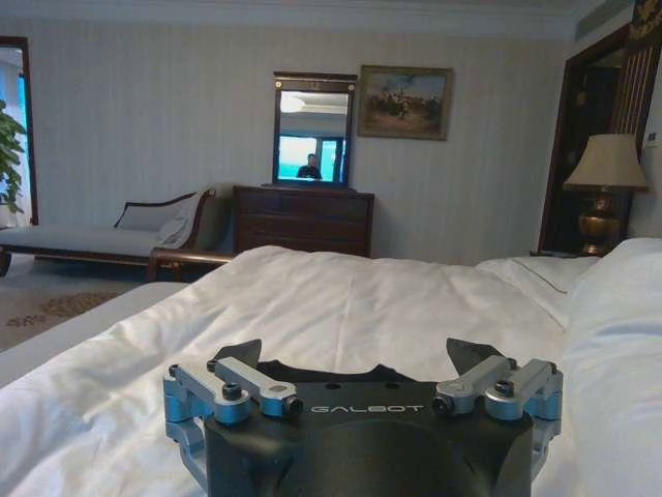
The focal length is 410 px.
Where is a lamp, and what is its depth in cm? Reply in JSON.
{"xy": [607, 170], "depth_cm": 220.8}
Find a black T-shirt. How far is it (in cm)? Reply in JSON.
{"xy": [306, 171], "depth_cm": 362.1}
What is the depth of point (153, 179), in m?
3.73
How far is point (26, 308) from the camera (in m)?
2.60
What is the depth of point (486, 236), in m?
3.64
